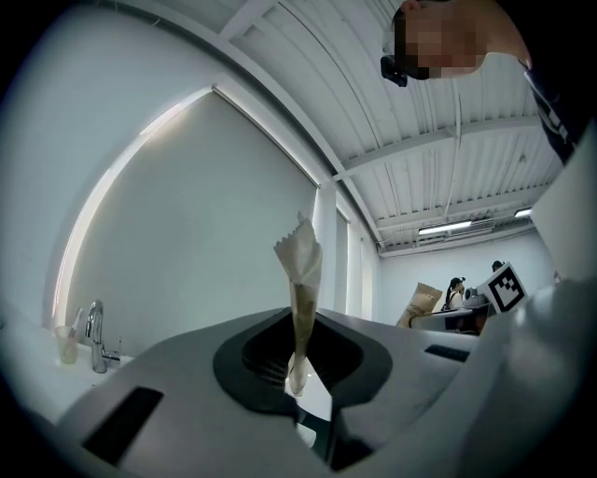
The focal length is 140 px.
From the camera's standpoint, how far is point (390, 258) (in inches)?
148.85

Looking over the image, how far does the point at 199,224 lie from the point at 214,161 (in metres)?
0.46

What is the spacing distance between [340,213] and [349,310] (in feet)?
5.31

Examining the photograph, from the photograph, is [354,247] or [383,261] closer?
[354,247]

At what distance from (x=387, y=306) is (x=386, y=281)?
72.1 centimetres

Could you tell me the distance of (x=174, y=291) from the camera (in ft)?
1.78

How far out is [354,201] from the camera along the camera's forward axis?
2.46 meters

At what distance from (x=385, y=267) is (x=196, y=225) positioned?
4551 mm

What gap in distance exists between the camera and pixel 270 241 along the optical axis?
108.9cm

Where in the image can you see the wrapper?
(301,279)

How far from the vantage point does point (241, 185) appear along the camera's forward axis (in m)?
0.95

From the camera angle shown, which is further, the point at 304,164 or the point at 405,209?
the point at 405,209

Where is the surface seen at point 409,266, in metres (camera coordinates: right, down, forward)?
(3.201, 0.794, 3.344)

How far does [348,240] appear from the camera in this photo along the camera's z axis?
2479mm

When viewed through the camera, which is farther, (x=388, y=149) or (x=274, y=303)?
(x=388, y=149)

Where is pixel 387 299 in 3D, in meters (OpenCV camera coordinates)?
(2.550, 1.715, 3.407)

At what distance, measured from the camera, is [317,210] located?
1.71 metres

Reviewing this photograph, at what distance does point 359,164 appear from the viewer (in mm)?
1633
